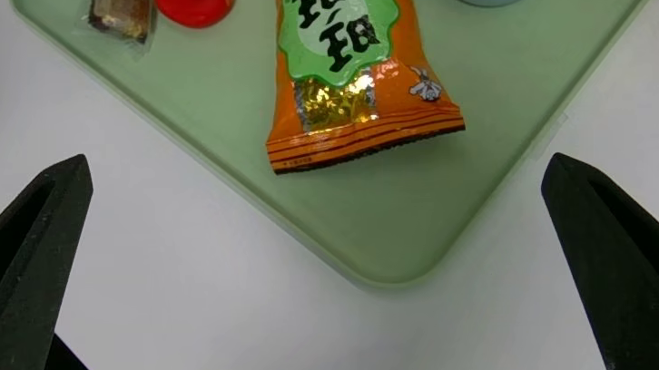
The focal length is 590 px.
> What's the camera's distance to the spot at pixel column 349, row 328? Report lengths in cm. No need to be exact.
32
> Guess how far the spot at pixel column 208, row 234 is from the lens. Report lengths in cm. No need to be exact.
35
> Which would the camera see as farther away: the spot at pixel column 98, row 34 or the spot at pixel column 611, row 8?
spot at pixel column 98, row 34
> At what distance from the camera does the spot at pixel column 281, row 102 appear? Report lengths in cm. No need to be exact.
33
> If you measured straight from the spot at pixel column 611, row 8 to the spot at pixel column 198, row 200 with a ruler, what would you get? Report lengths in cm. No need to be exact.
26
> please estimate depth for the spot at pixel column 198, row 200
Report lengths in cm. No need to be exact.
36
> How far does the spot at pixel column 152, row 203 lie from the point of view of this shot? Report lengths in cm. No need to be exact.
36
